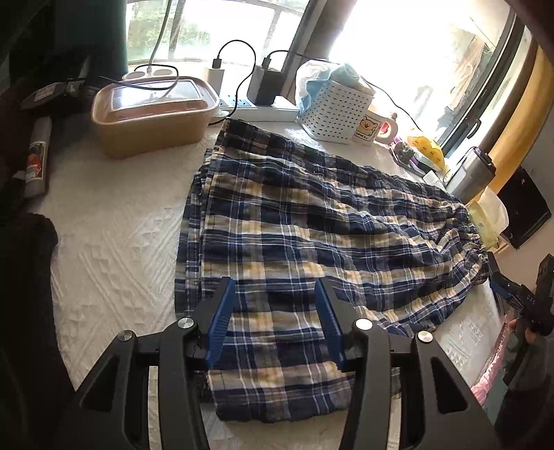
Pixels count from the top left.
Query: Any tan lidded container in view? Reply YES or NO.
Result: YES
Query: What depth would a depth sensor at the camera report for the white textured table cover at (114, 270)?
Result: 136 mm
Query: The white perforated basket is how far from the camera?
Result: 303 mm
